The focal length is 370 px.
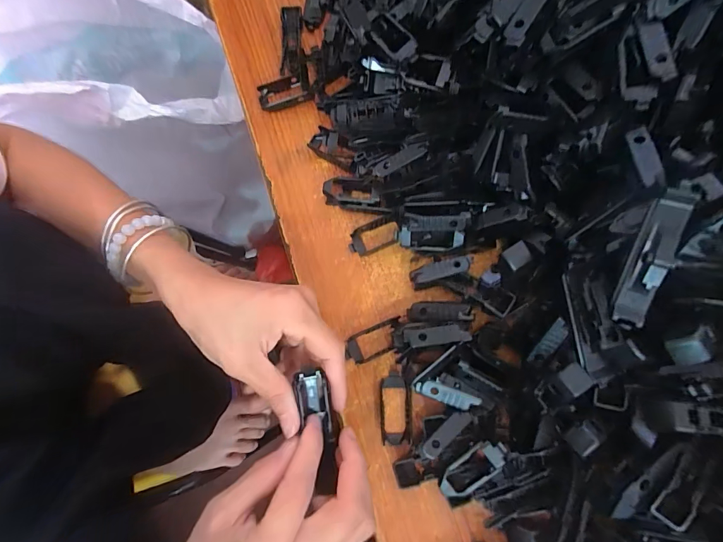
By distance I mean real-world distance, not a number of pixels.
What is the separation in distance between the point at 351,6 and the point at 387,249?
0.182m

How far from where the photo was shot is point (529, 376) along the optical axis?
0.254 meters

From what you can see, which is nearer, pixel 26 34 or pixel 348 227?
pixel 348 227

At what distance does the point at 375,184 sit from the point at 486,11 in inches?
5.30

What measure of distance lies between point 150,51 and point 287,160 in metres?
0.371

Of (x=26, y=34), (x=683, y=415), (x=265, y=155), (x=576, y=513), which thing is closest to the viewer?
(x=683, y=415)

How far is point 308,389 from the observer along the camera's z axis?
24.0 centimetres

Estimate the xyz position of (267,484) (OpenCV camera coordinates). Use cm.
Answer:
(-5.3, 12.0, 21.0)

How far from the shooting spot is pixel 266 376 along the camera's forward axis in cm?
22.0

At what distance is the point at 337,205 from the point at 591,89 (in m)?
0.193

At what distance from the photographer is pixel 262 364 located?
0.220 m

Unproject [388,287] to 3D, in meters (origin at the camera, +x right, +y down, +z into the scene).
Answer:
(0.021, 0.013, 0.298)

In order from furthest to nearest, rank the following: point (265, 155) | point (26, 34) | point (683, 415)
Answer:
point (26, 34) → point (265, 155) → point (683, 415)

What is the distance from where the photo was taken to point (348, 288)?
0.980ft

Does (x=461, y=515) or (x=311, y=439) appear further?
(x=461, y=515)

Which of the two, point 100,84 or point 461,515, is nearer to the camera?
point 461,515

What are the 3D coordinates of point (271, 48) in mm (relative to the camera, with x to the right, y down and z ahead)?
(-82, -202, 340)

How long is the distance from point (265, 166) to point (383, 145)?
0.103m

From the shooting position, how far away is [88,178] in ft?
0.913

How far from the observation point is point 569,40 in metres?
0.237

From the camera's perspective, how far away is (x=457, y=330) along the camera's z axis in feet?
0.903

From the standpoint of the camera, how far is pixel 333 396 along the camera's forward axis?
0.760 ft

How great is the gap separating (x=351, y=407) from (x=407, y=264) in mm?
118
